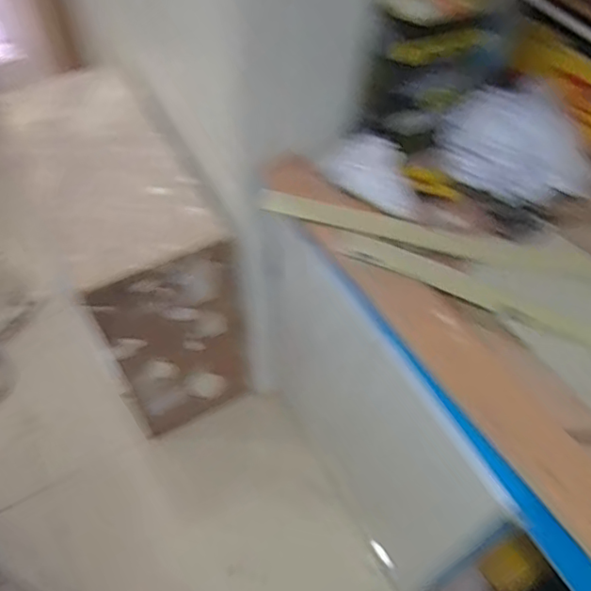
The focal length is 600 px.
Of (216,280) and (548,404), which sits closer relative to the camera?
(548,404)

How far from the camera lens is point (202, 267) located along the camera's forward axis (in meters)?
1.143

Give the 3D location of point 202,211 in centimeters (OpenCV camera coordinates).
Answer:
(-17.6, -16.0, 114.2)

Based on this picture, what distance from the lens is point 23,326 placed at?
1768 millimetres

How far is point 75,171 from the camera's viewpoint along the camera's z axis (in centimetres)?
126.8

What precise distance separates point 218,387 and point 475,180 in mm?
853

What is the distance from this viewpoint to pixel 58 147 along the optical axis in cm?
126.9

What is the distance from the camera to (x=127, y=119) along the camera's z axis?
1.326 meters

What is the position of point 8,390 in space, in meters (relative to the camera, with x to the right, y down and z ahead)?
(-0.787, 0.260, 1.651)

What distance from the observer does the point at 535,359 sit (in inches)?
31.55

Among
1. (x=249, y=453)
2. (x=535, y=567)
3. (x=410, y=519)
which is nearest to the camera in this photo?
(x=535, y=567)

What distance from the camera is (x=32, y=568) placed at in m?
1.439

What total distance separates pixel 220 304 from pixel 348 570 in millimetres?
700

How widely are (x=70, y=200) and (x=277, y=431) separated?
0.773m

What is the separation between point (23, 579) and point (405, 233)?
1.226 m

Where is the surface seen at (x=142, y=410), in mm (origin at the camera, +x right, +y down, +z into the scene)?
(-366, 276, 1437)

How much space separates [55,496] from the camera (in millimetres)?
1523

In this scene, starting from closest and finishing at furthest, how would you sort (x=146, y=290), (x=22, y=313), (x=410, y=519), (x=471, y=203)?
(x=471, y=203), (x=146, y=290), (x=410, y=519), (x=22, y=313)

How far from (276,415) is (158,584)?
0.491 meters

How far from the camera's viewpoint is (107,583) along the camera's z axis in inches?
56.67

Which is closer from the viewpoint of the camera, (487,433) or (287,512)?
(487,433)

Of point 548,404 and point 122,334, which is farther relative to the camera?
point 122,334

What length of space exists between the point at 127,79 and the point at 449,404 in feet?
3.773
